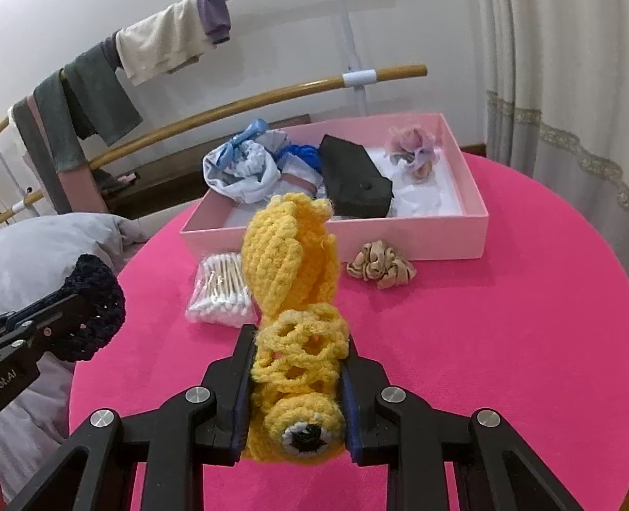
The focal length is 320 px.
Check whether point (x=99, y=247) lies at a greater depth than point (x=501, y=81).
No
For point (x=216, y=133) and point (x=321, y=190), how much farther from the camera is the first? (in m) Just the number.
1.21
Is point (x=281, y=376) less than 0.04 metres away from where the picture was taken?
No
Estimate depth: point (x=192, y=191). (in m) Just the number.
1.43
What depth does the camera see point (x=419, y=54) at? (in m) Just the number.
1.41
